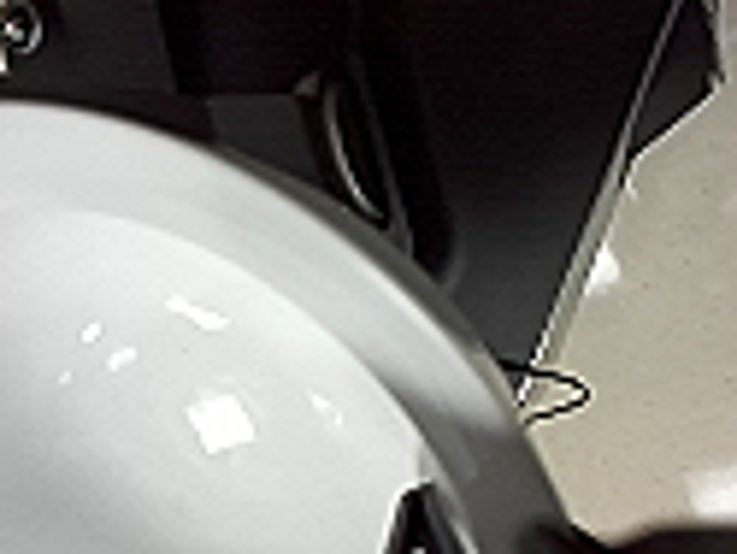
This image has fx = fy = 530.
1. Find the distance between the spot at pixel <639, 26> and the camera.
It's 34.3 centimeters away.
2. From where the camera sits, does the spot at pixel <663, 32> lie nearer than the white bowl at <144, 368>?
no
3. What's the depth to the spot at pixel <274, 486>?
Close to 15.3 centimeters.
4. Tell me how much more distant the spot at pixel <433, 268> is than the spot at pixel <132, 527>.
25.0 centimeters.
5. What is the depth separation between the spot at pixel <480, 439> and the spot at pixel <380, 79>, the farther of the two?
The spot at pixel <380, 79> is 31.2 centimeters farther back.
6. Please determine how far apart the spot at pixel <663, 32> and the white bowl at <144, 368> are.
Roughly 36.5 centimeters in a straight line.
